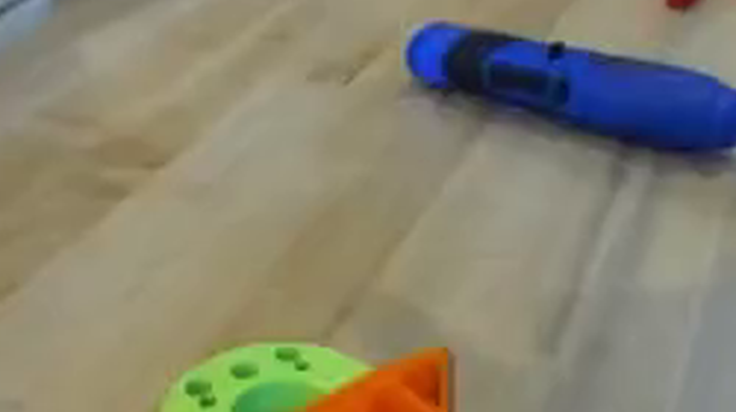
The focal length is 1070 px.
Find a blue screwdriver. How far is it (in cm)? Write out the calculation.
Pixel: (640, 101)
Edge pixels: (589, 131), (604, 53)
Size in the image = √((604 − 589)² + (131 − 53)²) = 79 px
Actual size ≈ 4.5 cm
Depth = focal length × actual size ÷ size in the image = 1070 × 4.5 ÷ 79 = 60.9 cm
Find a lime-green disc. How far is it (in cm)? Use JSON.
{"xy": [248, 389], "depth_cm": 39.6}
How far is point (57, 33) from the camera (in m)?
0.681
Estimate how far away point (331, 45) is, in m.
0.705
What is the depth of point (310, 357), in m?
0.414
